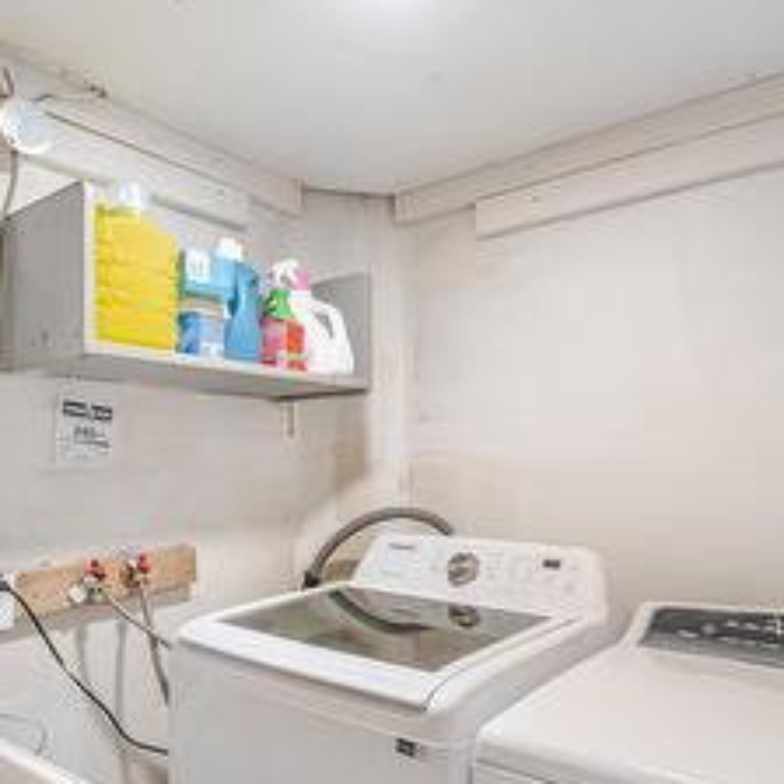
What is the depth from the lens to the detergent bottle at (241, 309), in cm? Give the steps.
Opposite edges: (235, 241), (246, 362)
Physical size across the line of sight ≈ 28.7 cm
Size in the image = √((246 − 235)² + (362 − 241)²) = 121 px
Focal length ≈ 790 px
Depth = focal length × physical size ÷ size in the image = 790 × 28.7 ÷ 121 = 187.4 cm
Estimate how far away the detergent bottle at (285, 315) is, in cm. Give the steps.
Opposite edges: (285, 260), (284, 370)
Physical size across the line of sight ≈ 27.1 cm
Size in the image = √((285 − 284)² + (370 − 260)²) = 110 px
Depth = focal length × physical size ÷ size in the image = 790 × 27.1 ÷ 110 = 194.6 cm
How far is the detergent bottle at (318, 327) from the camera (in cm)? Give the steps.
Opposite edges: (312, 290), (334, 374)
Physical size across the line of sight ≈ 22.6 cm
Size in the image = √((334 − 312)² + (374 − 290)²) = 87 px
Depth = focal length × physical size ÷ size in the image = 790 × 22.6 ÷ 87 = 205.2 cm
